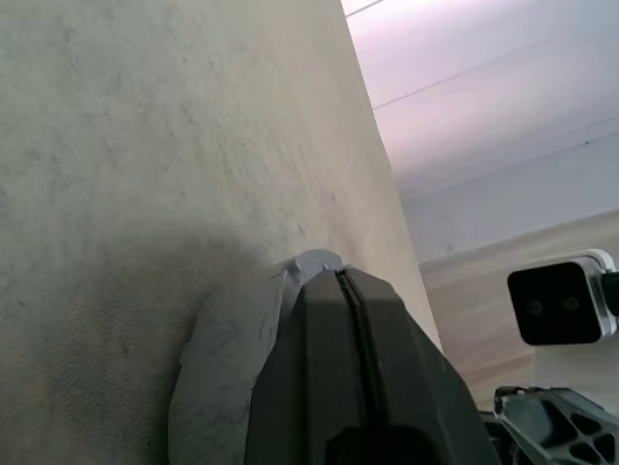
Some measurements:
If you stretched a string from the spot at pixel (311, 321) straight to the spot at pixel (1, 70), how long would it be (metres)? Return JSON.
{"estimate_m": 0.078}

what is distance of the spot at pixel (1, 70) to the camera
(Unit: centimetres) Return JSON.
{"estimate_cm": 8.7}

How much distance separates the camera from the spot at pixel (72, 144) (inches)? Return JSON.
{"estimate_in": 3.9}

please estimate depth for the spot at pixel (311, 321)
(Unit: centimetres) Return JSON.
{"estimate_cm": 7.0}

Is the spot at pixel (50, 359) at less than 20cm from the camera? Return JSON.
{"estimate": true}

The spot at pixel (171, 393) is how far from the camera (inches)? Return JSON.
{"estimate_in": 3.9}

